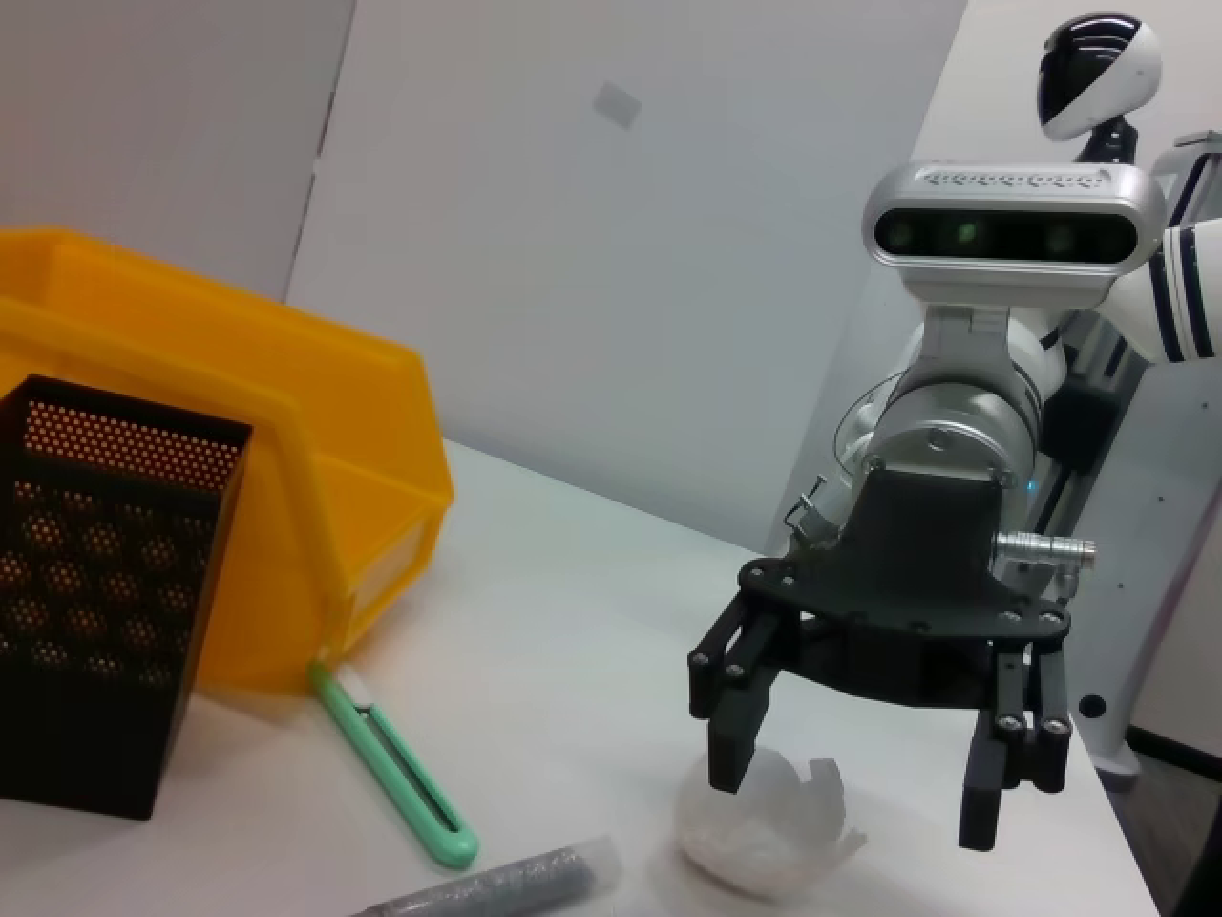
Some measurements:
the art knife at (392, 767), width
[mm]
16 mm

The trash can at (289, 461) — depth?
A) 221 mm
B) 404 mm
B

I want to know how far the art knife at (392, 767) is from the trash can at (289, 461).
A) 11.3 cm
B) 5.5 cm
A

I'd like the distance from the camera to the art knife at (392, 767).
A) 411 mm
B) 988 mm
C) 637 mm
A

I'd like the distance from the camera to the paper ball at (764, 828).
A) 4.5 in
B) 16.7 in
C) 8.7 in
B

